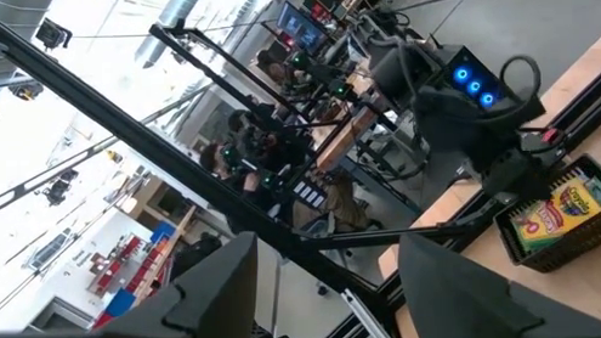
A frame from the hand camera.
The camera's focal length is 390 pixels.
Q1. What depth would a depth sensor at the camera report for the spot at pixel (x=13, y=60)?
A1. ~0.59 meters.

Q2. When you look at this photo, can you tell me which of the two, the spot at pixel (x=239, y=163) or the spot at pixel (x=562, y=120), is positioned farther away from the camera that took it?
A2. The spot at pixel (x=239, y=163).

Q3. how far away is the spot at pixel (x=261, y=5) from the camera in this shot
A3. ~4.86 meters.

